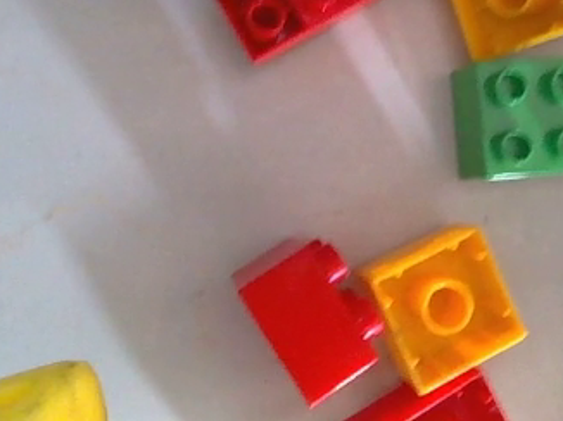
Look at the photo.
1. Sliding a ruler held flat across the picture from its bottom edge upward, which of the green brick @ (532,118) or the yellow brick @ (439,292) does the ruler reach first?
[a] the green brick [b] the yellow brick
b
2. When adding a border on one side to centre the yellow brick @ (439,292), which side is left without a border, left or right?
[a] left [b] right
a
3. To bring the green brick @ (532,118) within the gripper's grasp, should the gripper travel toward the camera image's right side?
[a] no [b] yes
b
4. Does the yellow brick @ (439,292) sit sideways between the green brick @ (532,118) and the image's right edge?
[a] yes [b] no
b
